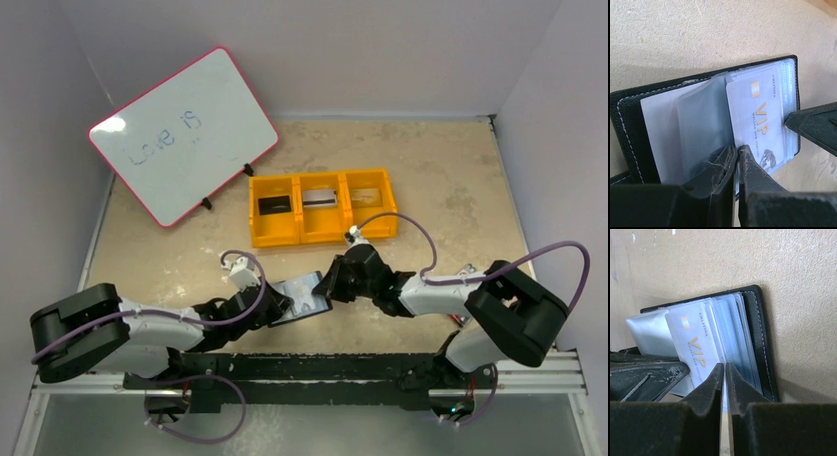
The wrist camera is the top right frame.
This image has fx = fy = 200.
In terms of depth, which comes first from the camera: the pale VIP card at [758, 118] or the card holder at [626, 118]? The card holder is nearer the lens.
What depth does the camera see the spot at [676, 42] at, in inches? 4.9 in.
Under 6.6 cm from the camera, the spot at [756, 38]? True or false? false
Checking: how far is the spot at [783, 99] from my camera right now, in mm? Its depth is about 171 mm.
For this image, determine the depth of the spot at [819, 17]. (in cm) Close to 21.4 cm.
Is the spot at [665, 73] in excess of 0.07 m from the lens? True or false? true
